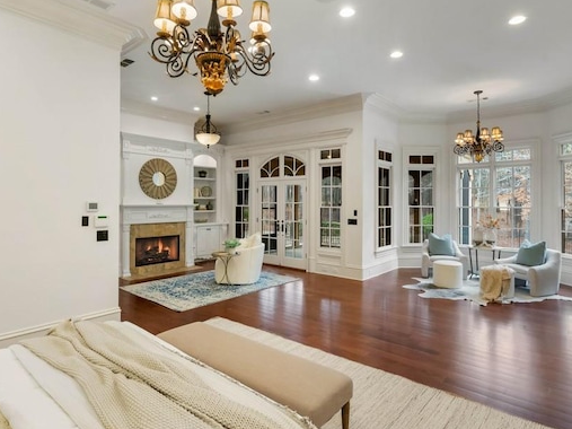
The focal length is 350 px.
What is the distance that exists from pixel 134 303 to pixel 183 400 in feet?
13.0

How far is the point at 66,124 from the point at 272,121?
15.8 ft

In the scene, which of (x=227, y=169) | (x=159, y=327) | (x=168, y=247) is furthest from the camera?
(x=227, y=169)

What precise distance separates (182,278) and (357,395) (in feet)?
14.8

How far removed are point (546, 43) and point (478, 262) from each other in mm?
4386

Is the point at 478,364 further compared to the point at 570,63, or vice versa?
the point at 570,63

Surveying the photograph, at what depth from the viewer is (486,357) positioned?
3.26 metres

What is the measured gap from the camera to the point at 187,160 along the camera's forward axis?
761cm

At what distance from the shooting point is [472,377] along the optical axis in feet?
9.50

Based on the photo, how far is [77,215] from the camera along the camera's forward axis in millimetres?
3507

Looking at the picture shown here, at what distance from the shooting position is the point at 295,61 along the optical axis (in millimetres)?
4725

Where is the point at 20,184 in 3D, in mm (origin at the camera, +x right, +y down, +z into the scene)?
(-2404, -274, 3146)

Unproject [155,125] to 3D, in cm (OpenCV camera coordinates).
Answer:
(-274, -186, 723)

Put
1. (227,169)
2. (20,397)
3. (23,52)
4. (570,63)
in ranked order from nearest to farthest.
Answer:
1. (20,397)
2. (23,52)
3. (570,63)
4. (227,169)

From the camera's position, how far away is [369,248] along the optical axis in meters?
6.55

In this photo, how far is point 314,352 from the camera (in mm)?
3351

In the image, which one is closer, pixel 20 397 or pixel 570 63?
pixel 20 397

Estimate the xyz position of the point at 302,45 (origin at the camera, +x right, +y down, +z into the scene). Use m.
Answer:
(0.21, -2.09, 4.25)

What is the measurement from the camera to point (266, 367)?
1.98 metres

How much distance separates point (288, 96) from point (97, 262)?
4.23 meters

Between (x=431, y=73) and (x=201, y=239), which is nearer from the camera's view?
(x=431, y=73)

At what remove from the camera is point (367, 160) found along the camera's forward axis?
642 cm

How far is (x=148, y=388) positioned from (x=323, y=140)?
5.92 metres
